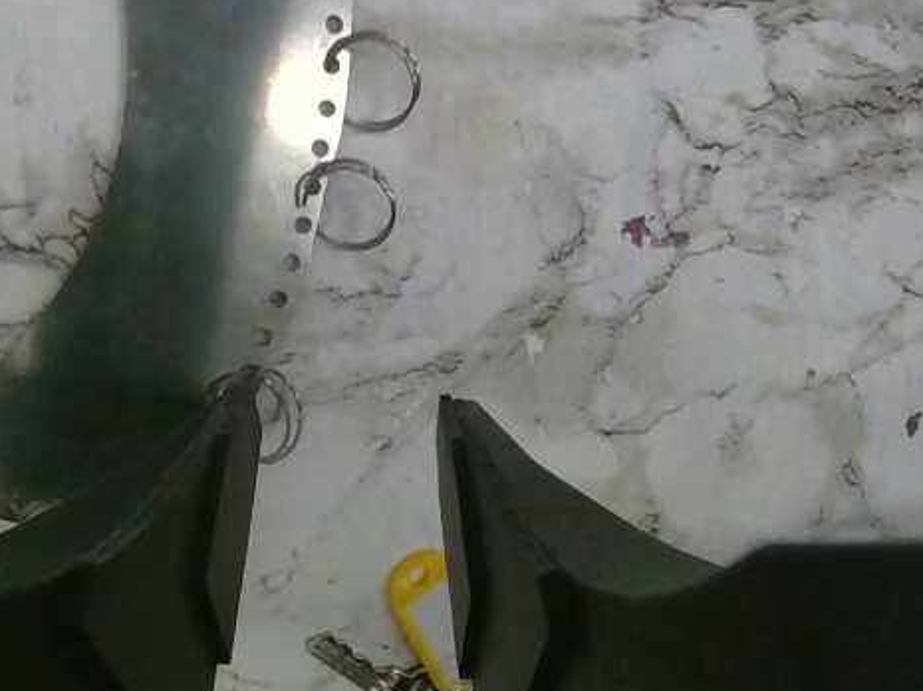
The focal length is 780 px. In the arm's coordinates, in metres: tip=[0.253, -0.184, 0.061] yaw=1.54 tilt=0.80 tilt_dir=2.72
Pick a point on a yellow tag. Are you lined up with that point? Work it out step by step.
Yellow tag: pixel (417, 580)
Going straight down, the gripper lands at: (282, 365)
Gap right in the image ~ 0.037 m
Gap up in the image ~ -0.065 m
Image right, in the arm's axes = (cos(yaw), sin(yaw)) = (cos(1.54), sin(1.54)) = (0.031, 1.000)
Image up, in the arm's axes = (-sin(yaw), cos(yaw)) = (-1.000, 0.031)
Move = gap right * image right + gap up * image up = 0.037 * (0.031, 1.000) + (-0.065) * (-1.000, 0.031) = (0.066, 0.035) m
Goal = tip + move = (0.253, -0.184) + (0.066, 0.035) = (0.319, -0.149) m
Length of the move = sqrt(0.066**2 + 0.035**2) = 0.075 m
Lined up (within 0.02 m)? 0.075 >= 0.02, so no
